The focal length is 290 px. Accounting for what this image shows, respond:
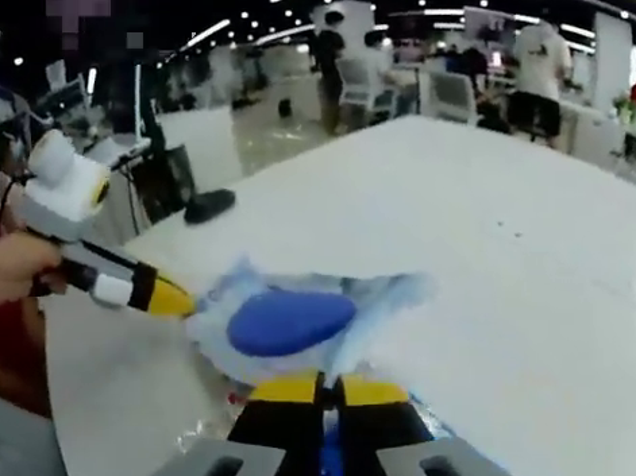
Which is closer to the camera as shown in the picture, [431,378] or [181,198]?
[431,378]

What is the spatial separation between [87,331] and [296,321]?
0.31 metres

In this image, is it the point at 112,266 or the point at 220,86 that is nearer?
the point at 112,266

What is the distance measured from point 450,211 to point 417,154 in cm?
25.8

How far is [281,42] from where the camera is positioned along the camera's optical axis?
4378mm

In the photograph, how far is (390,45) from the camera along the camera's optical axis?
2.71 meters

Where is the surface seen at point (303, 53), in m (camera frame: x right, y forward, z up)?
(-0.291, 4.393, 3.340)

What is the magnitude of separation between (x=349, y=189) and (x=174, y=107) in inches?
194.52

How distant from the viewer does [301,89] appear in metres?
4.13

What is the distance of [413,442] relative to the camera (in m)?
0.06

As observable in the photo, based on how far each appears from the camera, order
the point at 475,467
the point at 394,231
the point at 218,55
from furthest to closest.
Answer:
the point at 218,55
the point at 394,231
the point at 475,467

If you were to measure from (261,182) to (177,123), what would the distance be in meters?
1.57

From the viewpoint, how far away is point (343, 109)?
2956 mm

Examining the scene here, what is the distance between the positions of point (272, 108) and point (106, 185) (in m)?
5.43

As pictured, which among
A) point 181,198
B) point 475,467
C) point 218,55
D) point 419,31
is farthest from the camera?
point 218,55

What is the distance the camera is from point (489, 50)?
2095mm

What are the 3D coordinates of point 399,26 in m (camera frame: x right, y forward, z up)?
(0.887, 2.498, 2.415)

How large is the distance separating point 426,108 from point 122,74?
3.27 meters

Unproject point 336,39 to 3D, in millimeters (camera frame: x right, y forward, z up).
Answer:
(188, 2609, 2194)

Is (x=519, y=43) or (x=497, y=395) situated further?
(x=519, y=43)

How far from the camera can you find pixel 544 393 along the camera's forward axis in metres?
0.15

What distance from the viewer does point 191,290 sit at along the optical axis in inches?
12.46

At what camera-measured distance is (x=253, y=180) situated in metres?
0.57
